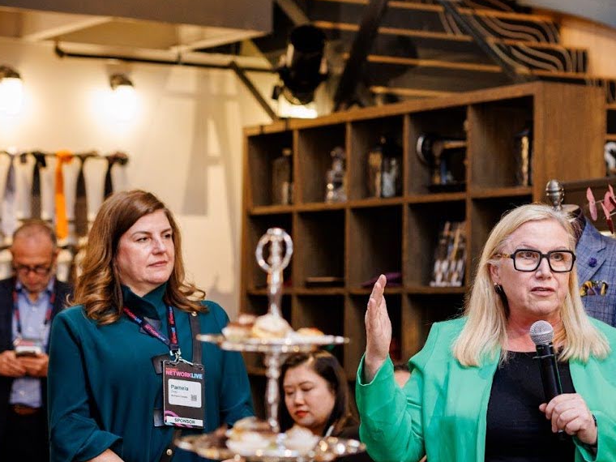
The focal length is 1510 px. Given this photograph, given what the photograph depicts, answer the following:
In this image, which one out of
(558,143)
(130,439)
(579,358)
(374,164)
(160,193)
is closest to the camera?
(579,358)

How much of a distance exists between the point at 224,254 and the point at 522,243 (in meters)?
6.91

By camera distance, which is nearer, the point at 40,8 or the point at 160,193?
the point at 40,8

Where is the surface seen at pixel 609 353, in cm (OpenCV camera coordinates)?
(61, 25, 304)

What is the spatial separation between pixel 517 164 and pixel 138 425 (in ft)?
12.3

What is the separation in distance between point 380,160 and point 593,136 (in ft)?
4.85

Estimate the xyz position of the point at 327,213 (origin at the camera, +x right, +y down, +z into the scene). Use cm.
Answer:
(11, -10, 866)

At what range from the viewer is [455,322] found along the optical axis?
3143 millimetres

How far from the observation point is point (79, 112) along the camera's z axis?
30.7 feet

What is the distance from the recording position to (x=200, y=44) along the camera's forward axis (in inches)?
355

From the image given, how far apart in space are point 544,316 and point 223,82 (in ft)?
23.1

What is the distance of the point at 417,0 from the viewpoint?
7.94 metres

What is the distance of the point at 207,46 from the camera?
9471 mm

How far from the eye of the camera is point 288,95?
8709 mm

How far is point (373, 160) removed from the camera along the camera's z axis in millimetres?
7918

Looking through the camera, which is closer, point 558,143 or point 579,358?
point 579,358

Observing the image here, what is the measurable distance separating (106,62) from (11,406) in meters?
3.19

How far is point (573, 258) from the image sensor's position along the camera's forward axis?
2.97m

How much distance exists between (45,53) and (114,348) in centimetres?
594

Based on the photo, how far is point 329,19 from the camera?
848 cm

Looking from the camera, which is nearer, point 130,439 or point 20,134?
point 130,439

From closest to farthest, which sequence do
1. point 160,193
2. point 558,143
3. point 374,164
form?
1. point 558,143
2. point 374,164
3. point 160,193

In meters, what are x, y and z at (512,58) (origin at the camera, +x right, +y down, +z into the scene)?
(1.05, -0.89, 7.69)
